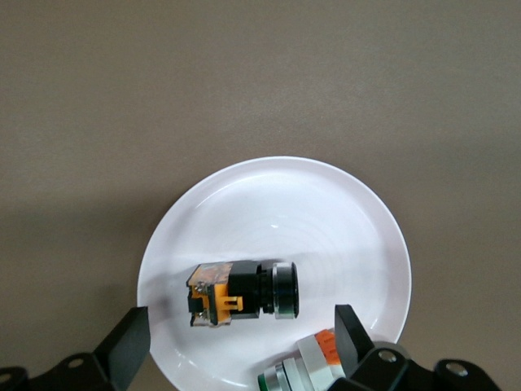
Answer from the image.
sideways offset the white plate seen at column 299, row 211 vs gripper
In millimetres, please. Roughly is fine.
right 37
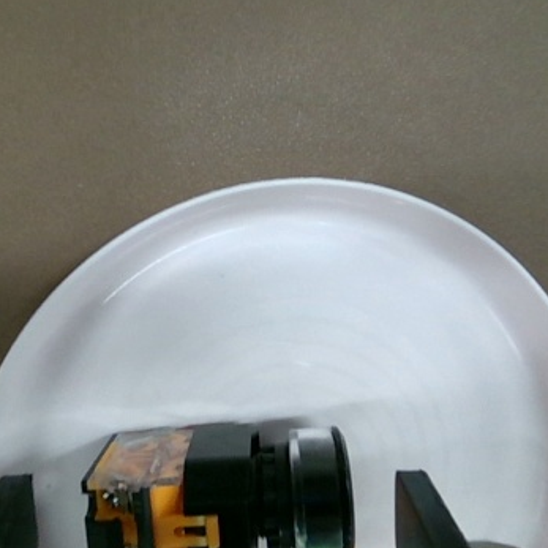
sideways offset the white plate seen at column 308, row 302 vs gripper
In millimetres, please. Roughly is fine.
right 27
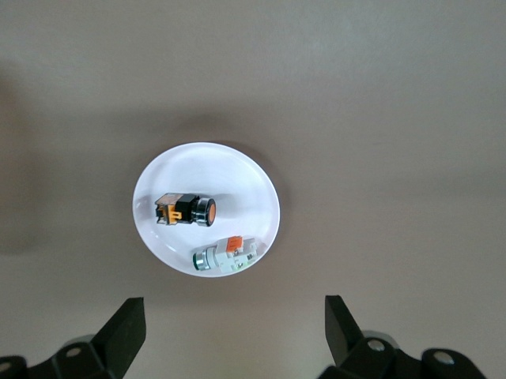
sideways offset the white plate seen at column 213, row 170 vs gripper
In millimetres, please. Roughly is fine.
left 37
